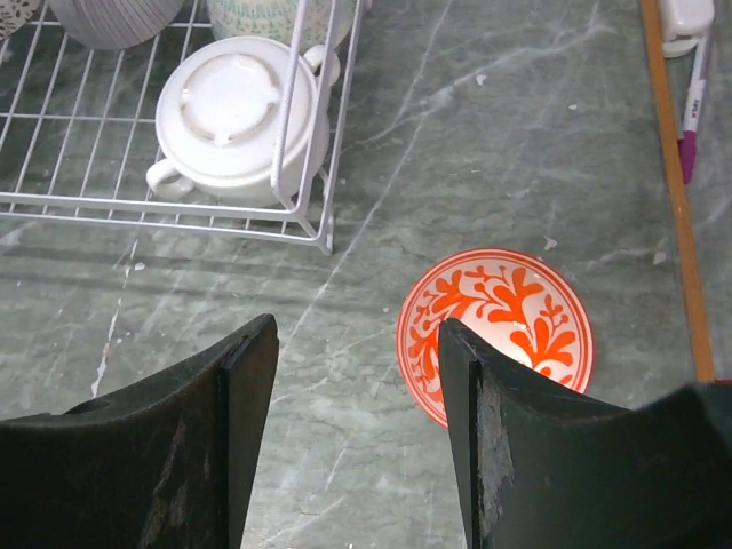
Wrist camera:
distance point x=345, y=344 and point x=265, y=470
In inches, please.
About 4.1 in.
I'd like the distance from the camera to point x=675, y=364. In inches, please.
About 12.1 in.
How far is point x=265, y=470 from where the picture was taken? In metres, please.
About 0.317 m.
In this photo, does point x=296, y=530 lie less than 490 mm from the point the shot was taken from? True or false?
True.
